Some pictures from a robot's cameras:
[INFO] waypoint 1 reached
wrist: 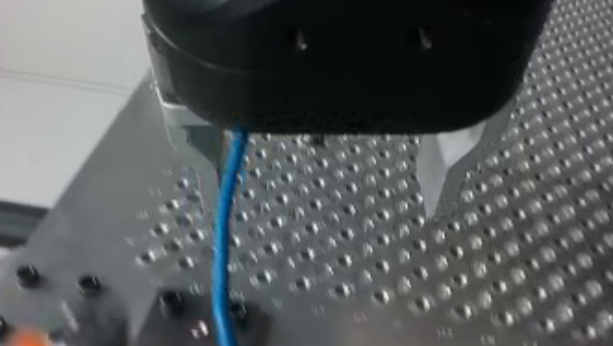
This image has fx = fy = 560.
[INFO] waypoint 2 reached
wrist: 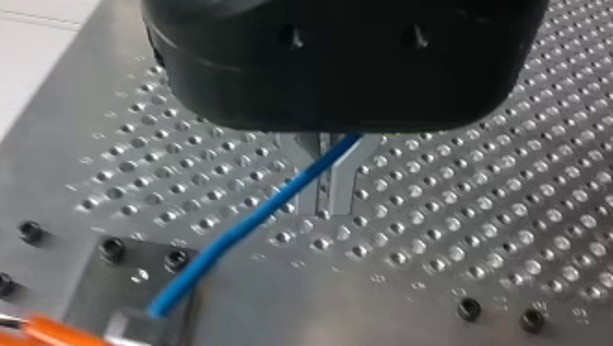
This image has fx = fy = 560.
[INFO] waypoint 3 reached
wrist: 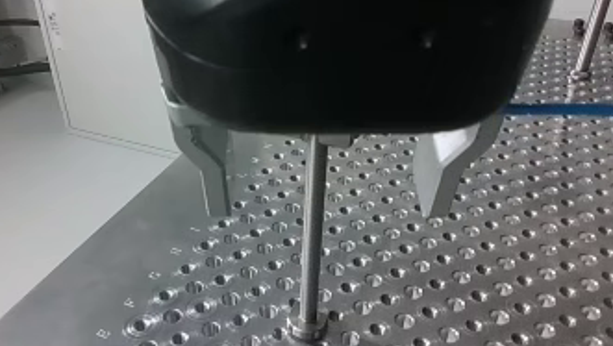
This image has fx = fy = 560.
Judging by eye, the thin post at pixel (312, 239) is 0.23 metres from the camera.
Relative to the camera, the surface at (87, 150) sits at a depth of 1.66 metres.
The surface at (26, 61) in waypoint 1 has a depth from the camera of 1.57 metres.
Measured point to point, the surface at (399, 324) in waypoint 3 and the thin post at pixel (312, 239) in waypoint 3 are 0.07 metres apart.
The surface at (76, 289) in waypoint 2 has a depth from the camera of 0.25 metres.
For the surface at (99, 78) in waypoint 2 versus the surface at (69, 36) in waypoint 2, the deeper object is the surface at (69, 36) in waypoint 2.
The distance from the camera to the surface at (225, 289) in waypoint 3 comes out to 0.28 metres.
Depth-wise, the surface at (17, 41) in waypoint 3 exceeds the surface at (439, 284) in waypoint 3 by 1.56 metres.
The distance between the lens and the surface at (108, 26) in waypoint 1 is 1.46 metres.
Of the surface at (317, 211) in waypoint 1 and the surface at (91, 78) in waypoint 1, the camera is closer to the surface at (317, 211) in waypoint 1.
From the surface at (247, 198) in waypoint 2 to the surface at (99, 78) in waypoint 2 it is 0.13 metres.
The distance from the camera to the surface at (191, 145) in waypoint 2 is 0.33 metres.
